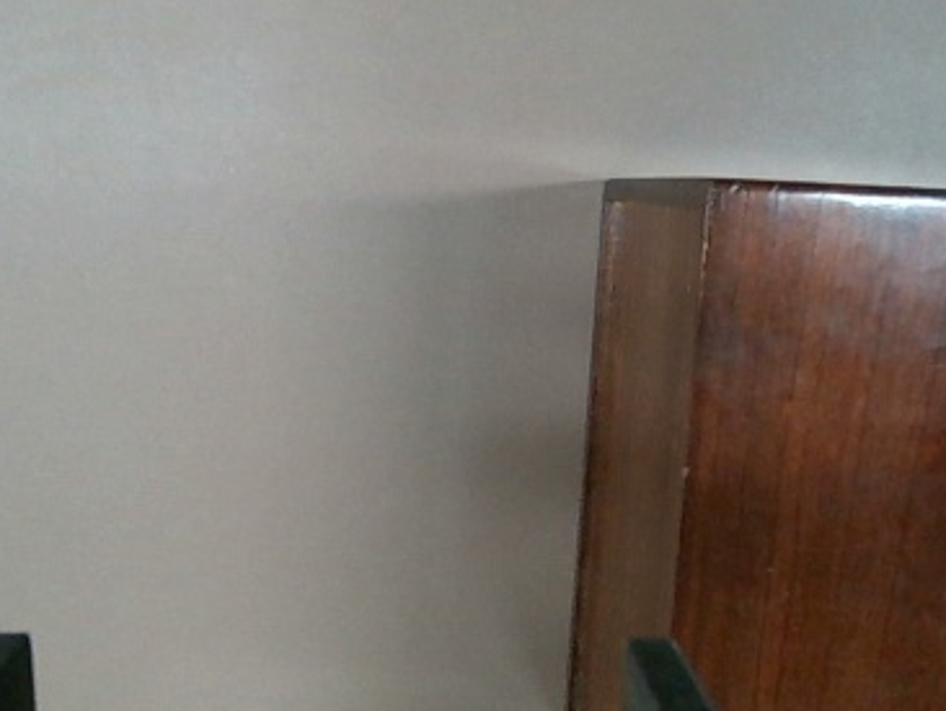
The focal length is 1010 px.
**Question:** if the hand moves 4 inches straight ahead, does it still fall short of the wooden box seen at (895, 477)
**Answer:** Yep.

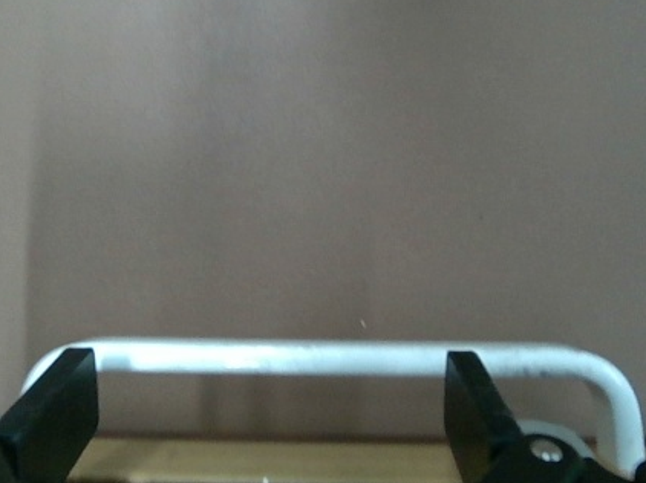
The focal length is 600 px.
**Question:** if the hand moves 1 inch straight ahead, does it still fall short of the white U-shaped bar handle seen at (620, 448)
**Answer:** Yep.

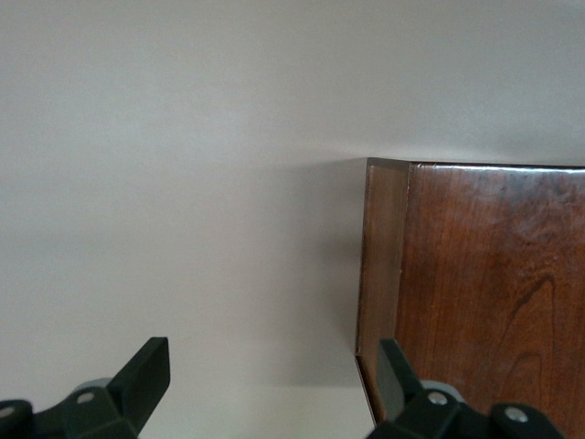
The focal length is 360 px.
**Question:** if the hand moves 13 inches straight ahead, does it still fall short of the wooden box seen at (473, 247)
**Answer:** Nope.

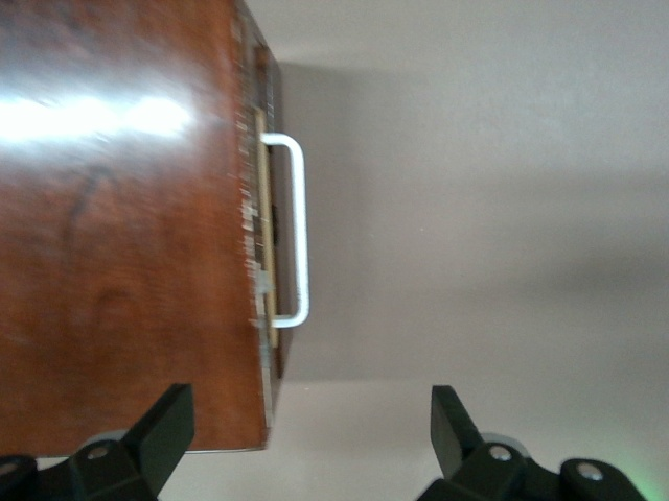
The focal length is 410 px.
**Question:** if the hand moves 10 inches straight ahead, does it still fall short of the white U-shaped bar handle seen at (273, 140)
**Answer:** Nope.

